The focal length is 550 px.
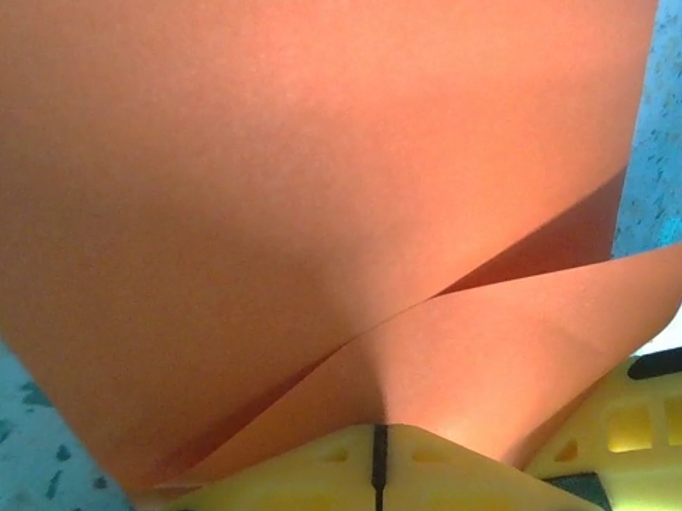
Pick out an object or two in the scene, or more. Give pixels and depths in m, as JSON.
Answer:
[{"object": "paper", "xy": [287, 154], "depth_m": 0.063}]

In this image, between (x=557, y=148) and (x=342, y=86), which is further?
(x=557, y=148)

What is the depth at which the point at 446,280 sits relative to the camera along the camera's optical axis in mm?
88

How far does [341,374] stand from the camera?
0.270ft

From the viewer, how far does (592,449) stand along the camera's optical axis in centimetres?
12.1

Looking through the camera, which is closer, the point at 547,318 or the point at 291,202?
the point at 291,202

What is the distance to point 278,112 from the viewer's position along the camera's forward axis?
6.1cm

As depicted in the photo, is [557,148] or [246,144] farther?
[557,148]

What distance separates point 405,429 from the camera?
85mm

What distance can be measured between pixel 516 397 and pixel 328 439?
1.93 inches

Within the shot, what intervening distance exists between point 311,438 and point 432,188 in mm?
42

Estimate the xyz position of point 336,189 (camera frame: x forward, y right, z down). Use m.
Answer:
(0.069, 0.000, -0.008)

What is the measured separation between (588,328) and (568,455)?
3.4 cm

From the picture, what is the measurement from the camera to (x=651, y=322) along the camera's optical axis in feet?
0.439

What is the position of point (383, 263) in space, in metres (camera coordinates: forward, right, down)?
(0.079, 0.006, 0.001)

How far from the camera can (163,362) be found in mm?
65

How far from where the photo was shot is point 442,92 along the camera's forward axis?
0.072 m

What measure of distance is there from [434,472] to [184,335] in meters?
0.037
